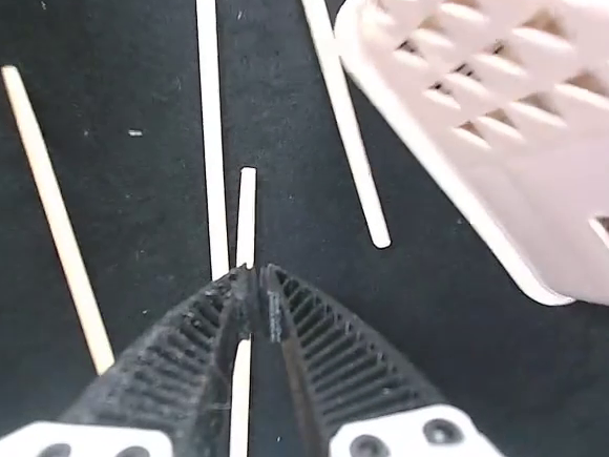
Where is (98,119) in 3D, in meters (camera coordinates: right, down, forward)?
(-0.069, -0.037, 0.159)

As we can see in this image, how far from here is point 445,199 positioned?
182 millimetres

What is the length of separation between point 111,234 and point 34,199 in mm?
27

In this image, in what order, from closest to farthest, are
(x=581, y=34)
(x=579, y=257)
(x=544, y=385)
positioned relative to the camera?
(x=581, y=34) → (x=579, y=257) → (x=544, y=385)

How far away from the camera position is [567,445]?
18.9cm

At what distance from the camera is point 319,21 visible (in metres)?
0.17

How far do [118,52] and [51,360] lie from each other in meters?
0.10

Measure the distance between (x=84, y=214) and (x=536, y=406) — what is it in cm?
18.0

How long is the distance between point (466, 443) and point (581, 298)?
0.12m

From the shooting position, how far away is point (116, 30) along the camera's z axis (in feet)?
0.53

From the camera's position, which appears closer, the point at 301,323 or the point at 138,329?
the point at 301,323

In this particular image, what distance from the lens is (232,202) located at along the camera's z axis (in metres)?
0.17

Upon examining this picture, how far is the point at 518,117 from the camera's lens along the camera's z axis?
0.13 meters

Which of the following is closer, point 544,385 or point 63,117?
point 63,117

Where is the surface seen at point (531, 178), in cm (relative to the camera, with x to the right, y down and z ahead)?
(6.7, -1.5, 14.2)

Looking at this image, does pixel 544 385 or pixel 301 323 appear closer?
pixel 301 323

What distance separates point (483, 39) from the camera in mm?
119

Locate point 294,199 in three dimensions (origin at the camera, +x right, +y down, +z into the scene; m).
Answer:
(-0.004, -0.011, 0.171)

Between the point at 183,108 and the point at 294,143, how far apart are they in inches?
1.60

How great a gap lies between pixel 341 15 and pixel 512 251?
110 mm

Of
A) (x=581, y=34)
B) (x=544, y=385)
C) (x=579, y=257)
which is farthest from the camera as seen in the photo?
(x=544, y=385)

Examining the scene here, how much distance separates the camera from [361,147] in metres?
0.18

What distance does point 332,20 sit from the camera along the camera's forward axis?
17.4 cm
